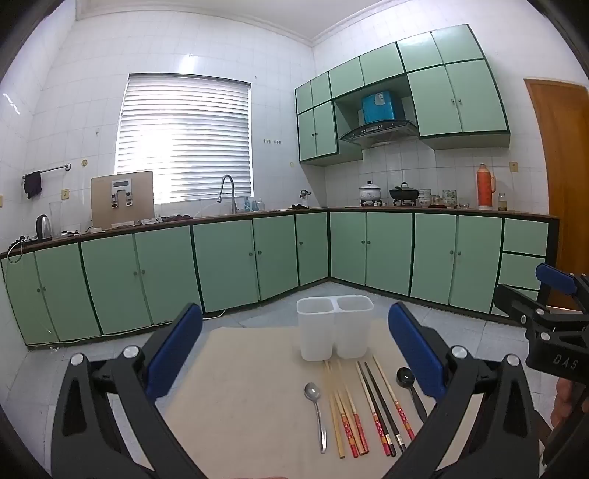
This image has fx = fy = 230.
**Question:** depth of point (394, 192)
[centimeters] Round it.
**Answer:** about 183 cm

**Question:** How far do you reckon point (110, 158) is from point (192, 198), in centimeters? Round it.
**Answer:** about 93 cm

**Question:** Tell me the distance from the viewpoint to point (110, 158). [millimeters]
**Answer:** about 1400 mm

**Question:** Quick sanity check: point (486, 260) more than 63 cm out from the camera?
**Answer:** yes

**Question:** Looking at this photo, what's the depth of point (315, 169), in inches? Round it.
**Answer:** about 114 in

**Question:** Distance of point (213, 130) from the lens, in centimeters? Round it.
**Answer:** about 201 cm

